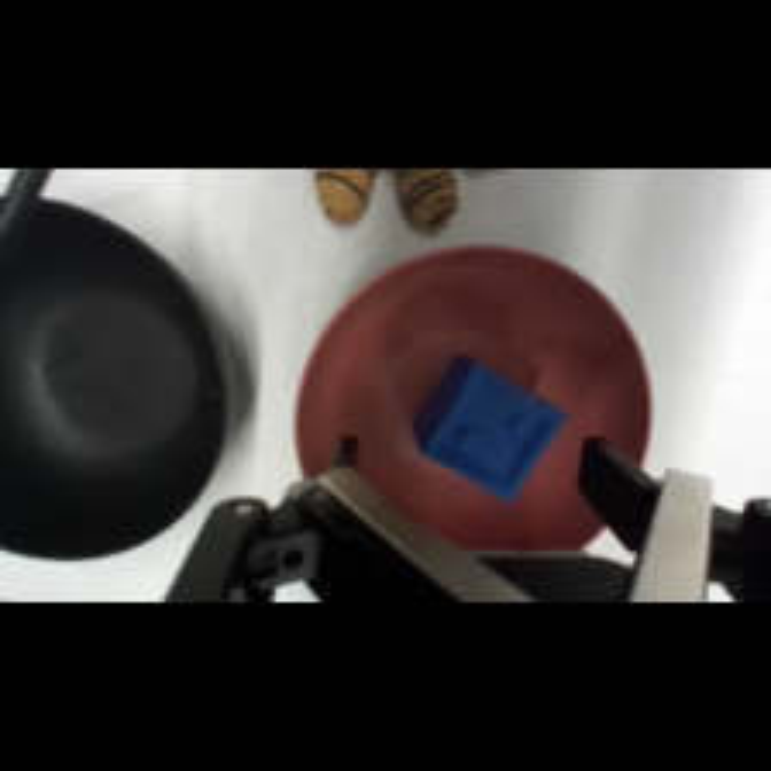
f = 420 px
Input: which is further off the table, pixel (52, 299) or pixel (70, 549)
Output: Pixel (70, 549).
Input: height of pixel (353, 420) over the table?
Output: 16mm.
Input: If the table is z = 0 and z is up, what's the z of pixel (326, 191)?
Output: 17mm.
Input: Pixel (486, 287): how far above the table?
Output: 20mm.
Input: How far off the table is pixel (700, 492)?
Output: 156mm.
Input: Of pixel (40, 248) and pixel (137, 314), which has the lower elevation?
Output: Pixel (137, 314).
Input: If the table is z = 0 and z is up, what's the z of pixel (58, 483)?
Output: 16mm.
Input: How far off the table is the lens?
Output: 250mm.
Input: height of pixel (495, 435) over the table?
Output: 53mm.
